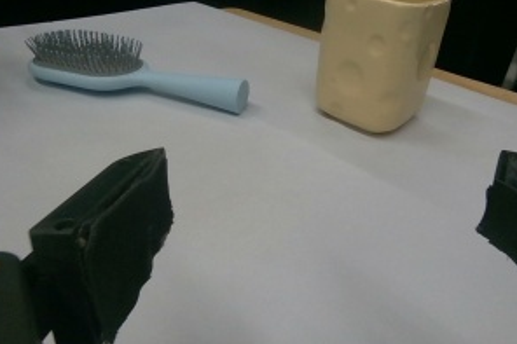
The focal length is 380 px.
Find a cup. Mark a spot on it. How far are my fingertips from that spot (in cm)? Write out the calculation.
Where the fingertips would meet: pixel (319, 170), depth ≈ 11.2 cm
Cup: pixel (386, 16), depth ≈ 27.4 cm
Ahead = object depth − fingertip depth = 27.4 − 11.2 = 16.2 cm
Right of the fingertips ≈ 6.2 cm
Down from the fingertips ≈ -10.2 cm
Total distance = √(ahead² + right² + down²) = √(16.2² + 6.2² + (-10.2)²) = 20.1 cm
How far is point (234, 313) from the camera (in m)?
0.178
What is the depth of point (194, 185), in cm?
25.5
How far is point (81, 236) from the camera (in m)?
0.061
